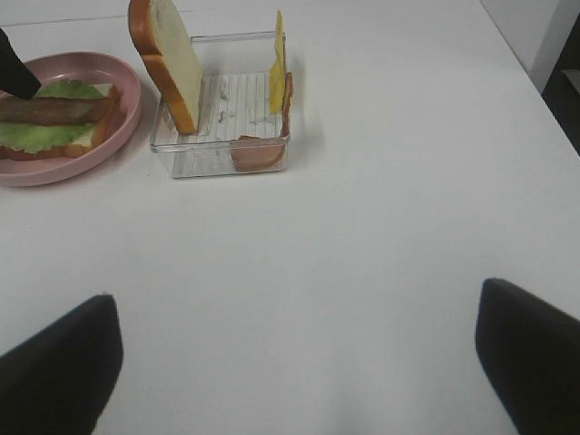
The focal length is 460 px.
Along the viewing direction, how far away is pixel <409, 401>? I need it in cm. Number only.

31.7

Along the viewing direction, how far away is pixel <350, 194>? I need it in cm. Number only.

43.2

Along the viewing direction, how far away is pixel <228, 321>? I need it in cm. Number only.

36.0

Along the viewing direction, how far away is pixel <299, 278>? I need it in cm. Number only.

37.9

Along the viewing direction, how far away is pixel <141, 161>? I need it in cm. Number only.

47.7

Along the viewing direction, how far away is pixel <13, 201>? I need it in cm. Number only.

45.1

